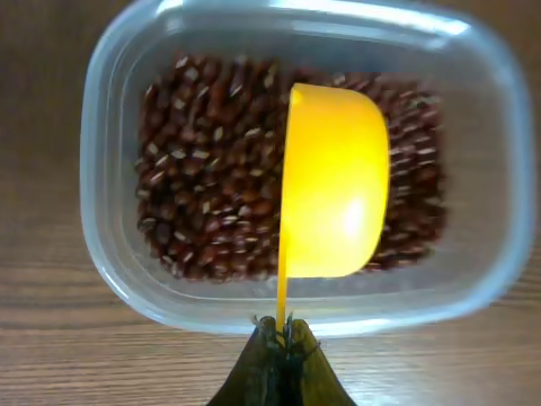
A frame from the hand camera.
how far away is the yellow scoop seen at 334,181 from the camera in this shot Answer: 98mm
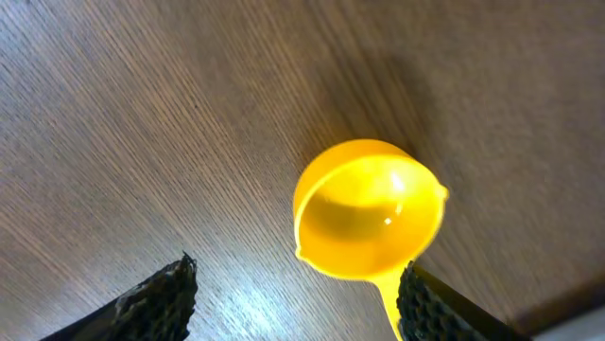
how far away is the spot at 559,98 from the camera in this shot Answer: 153mm
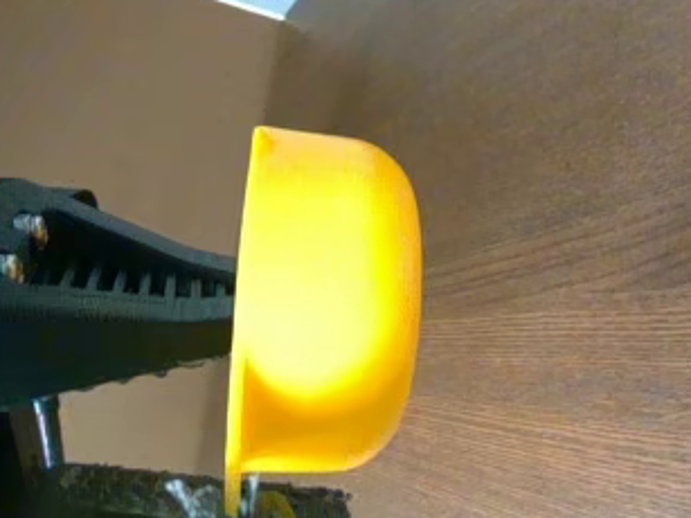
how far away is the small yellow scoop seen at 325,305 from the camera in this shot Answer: 91mm
